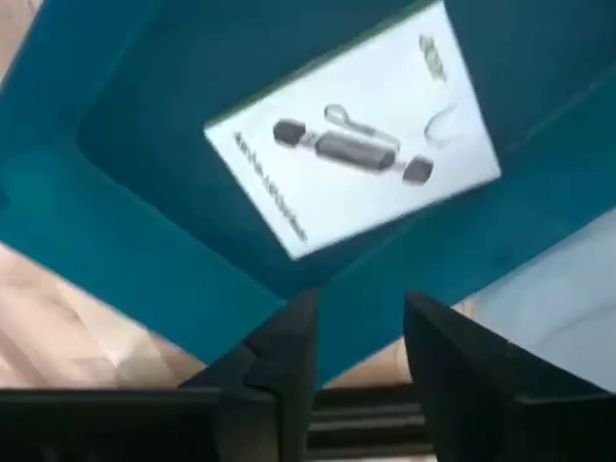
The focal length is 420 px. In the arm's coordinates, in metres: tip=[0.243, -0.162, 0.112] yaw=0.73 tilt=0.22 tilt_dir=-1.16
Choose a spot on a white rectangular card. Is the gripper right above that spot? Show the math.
White rectangular card: at (352, 126)
Spot straight below the gripper: (360, 157)
Gap right in the picture ≈ -0.004 m
Gap up in the picture ≈ 0.015 m
Picture right, in the arm's axes = (cos(yaw), sin(yaw)) = (cos(0.73), sin(0.73)) = (0.745, 0.667)
Picture up, in the arm's axes = (-sin(yaw), cos(yaw)) = (-0.667, 0.745)
Move = gap right × picture right + gap up × picture up = -0.004 × (0.745, 0.667) + 0.015 × (-0.667, 0.745) = (-0.013, 0.009) m
Target = tip + move = (0.243, -0.162) + (-0.013, 0.009) = (0.230, -0.153) m
Length of the move = √((-0.013)² + 0.009²) = 0.016 m
Lined up (within 0.02 m)? 0.016 < 0.02, so yes
